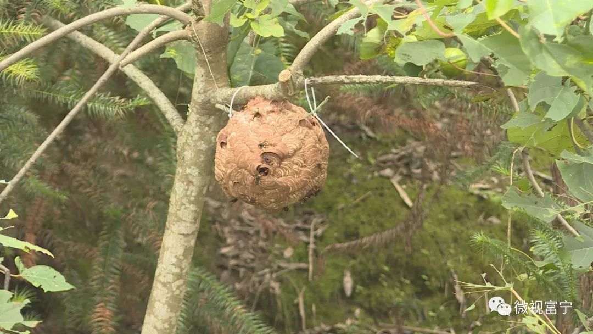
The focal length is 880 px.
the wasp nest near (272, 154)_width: 0.21 m
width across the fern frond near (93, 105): 0.05 m
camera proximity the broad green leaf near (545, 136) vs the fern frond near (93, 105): The broad green leaf
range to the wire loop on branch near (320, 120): 1.66 m
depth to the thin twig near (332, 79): 1.53 m
